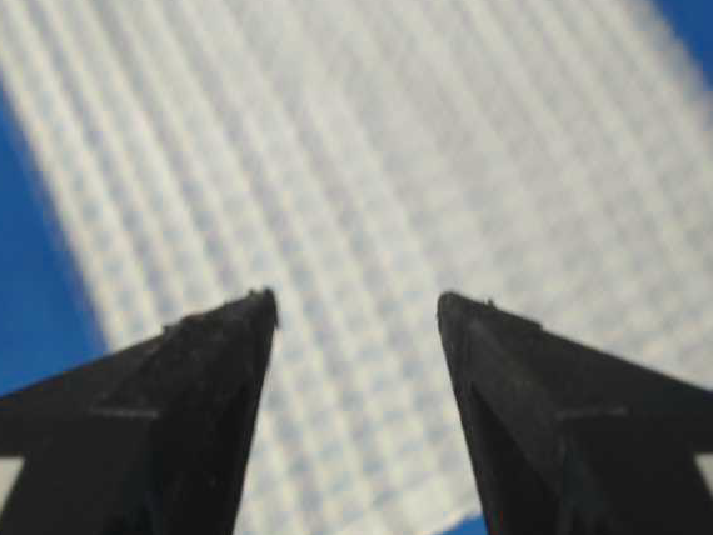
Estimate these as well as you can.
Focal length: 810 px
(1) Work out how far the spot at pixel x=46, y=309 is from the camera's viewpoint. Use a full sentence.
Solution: The distance from the camera to the spot at pixel x=46, y=309 is 328 mm.
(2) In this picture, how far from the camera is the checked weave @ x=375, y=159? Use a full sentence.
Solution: The camera is separated from the checked weave @ x=375, y=159 by 350 mm.
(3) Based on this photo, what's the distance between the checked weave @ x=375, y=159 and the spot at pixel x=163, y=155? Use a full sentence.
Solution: In the real scene, the checked weave @ x=375, y=159 and the spot at pixel x=163, y=155 are separated by 90 mm, point to point.
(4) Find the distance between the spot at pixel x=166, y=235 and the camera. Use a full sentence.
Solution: From where the picture was taken, the spot at pixel x=166, y=235 is about 337 mm away.
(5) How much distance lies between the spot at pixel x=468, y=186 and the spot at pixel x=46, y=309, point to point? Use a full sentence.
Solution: In the real scene, the spot at pixel x=468, y=186 and the spot at pixel x=46, y=309 are separated by 181 mm, point to point.
